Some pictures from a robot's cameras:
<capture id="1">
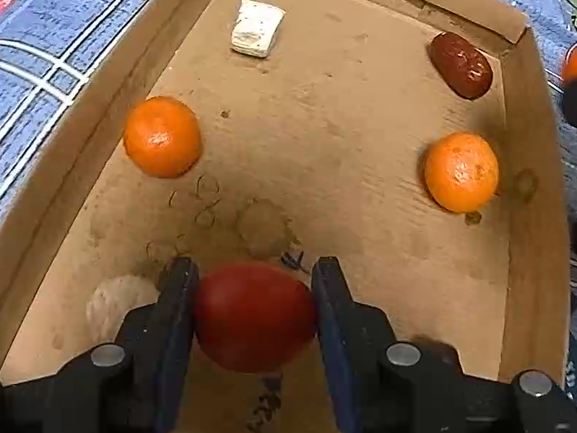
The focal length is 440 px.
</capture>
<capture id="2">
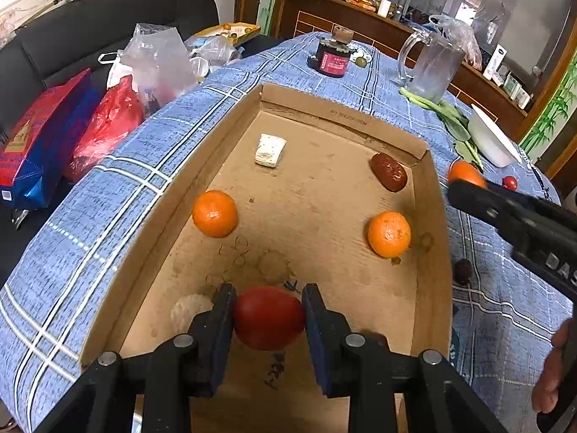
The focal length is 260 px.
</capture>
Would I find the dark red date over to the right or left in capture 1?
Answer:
Right
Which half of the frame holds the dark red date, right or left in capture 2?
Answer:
Right
